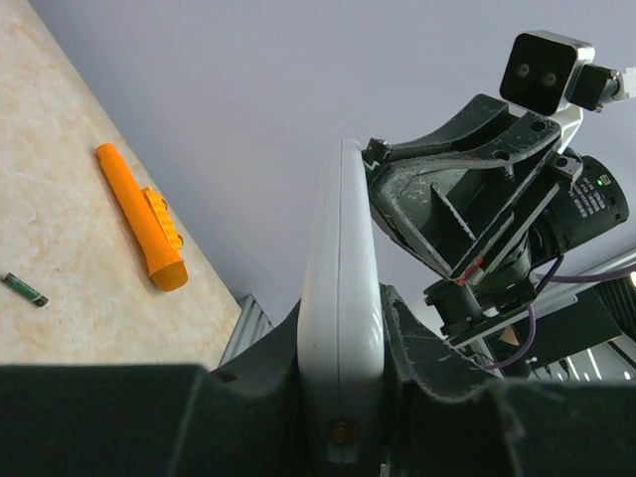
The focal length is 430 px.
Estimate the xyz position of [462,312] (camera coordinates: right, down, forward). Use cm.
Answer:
(18.5, 9.5, 53.6)

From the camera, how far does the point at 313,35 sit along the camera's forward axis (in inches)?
28.99

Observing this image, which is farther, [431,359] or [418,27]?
[418,27]

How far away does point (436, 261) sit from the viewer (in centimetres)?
21.2

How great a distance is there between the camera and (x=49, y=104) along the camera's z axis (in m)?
0.61

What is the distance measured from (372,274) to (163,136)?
2.588ft

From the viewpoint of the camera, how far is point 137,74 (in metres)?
0.77

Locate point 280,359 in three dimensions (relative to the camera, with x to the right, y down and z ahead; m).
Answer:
(-0.007, 0.024, 0.087)

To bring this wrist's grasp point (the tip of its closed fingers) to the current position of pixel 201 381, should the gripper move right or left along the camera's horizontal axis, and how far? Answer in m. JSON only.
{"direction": "left", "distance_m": 0.022}

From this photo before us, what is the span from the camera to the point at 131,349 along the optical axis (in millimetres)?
526

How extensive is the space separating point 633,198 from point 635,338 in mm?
4435

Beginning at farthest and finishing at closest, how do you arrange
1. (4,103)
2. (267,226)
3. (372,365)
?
1. (267,226)
2. (4,103)
3. (372,365)

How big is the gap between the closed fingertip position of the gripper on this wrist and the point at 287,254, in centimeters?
73.1

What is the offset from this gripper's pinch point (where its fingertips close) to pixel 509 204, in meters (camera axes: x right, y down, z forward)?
(0.090, -0.038, 0.073)

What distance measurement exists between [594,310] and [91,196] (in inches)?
40.43

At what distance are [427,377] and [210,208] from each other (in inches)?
31.76

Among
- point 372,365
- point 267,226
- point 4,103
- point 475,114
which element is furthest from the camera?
point 267,226

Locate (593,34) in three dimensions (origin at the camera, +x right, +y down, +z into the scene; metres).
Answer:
(0.484, -0.359, 0.709)

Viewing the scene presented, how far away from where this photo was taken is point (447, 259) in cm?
21.8

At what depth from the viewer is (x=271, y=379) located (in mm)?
75

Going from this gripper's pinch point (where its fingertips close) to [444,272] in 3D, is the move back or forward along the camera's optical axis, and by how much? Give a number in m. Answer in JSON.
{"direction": "forward", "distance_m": 0.069}

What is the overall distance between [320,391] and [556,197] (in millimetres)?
262

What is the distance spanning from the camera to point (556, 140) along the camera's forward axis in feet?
0.73

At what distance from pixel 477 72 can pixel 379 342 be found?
779 millimetres

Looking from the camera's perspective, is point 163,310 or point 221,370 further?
point 163,310

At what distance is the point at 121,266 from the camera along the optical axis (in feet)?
1.92
